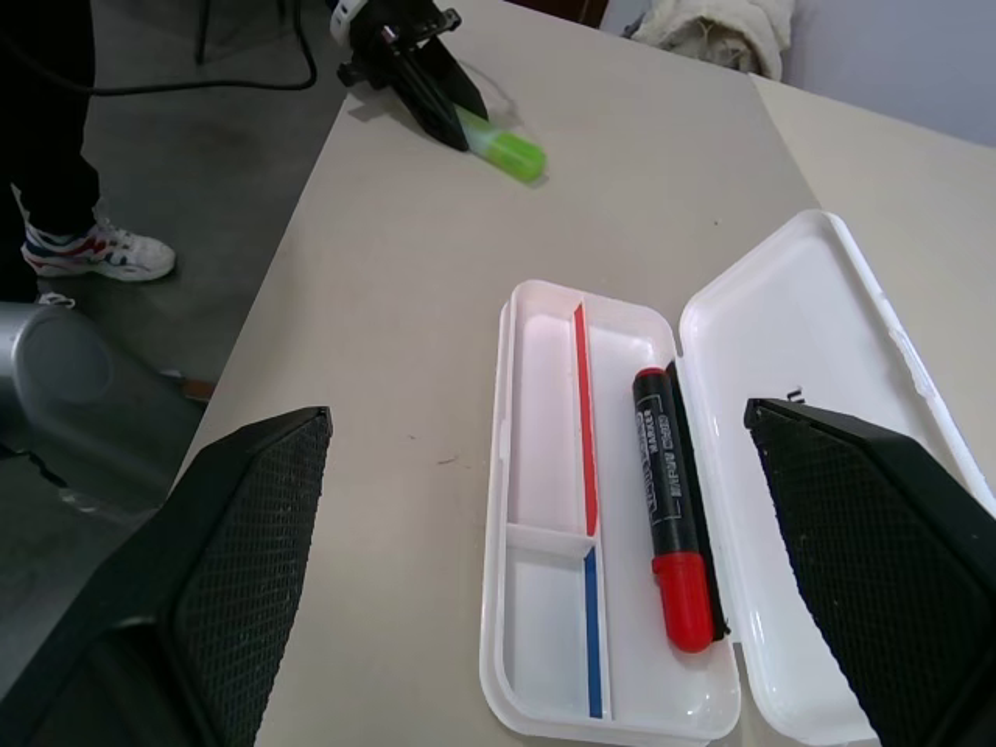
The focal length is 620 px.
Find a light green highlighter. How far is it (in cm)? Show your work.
Pixel: (503, 148)
Opposite edges: (464, 131), (543, 170)
Size in the image = √((543 - 464)² + (170 - 131)²) = 88 px
Actual size ≈ 5.9 cm
Depth = focal length × actual size / size in the image = 620 × 5.9 / 88 = 41.6 cm
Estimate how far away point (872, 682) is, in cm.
7.0
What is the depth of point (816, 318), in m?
0.242
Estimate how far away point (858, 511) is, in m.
0.074
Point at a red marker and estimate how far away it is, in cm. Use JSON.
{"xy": [679, 567], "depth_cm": 23.2}
